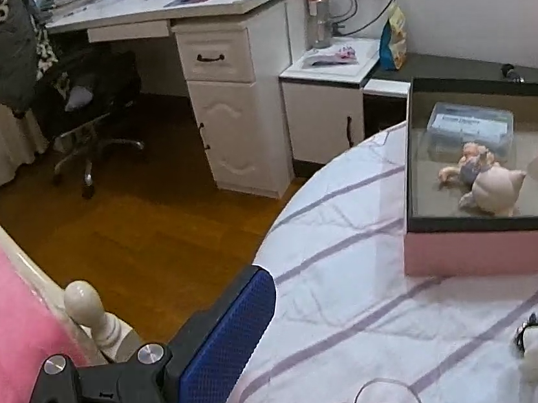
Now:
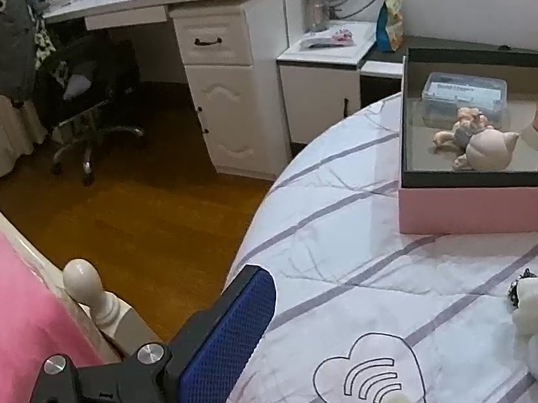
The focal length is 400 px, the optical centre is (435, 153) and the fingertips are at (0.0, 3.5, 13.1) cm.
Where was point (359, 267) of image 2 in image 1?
[364, 310]
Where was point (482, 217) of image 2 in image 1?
[488, 260]
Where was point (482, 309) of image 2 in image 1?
[487, 354]
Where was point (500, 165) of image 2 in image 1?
[506, 203]
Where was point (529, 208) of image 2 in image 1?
[536, 250]
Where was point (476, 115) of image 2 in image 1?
[483, 153]
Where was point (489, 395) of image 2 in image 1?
out of view
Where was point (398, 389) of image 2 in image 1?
out of view
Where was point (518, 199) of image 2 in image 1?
[525, 242]
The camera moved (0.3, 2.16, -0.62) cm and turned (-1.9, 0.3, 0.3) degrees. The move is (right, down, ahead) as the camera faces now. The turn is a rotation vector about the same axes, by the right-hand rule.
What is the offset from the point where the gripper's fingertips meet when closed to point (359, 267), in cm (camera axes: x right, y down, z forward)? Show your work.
In image 1: (364, 310)
Lens distortion: too large to triangulate
Depth by eye ≈ 26.8 cm
Right of the camera ≈ -5.3 cm
Down from the camera ≈ 7.9 cm
From the fingertips = (right, down, depth) - fingertips = (-5.3, 7.9, 26.8) - (0.0, 3.5, 13.1) = (-5.3, 4.4, 13.7) cm
Between the fingers? no
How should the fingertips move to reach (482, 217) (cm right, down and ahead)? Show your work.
In image 1: (488, 260)
Lens distortion: too large to triangulate
Depth by eye ≈ 29.4 cm
Right of the camera = (x - centre x) * depth / focal length = (482 - 435) * 29.4 / 400 = 3.5 cm
Down from the camera = (y - centre y) * depth / focal length = (217 - 153) * 29.4 / 400 = 4.7 cm
From the fingertips = (right, down, depth) - fingertips = (3.5, 4.7, 29.4) - (0.0, 3.5, 13.1) = (3.5, 1.2, 16.3) cm
Between the fingers? no
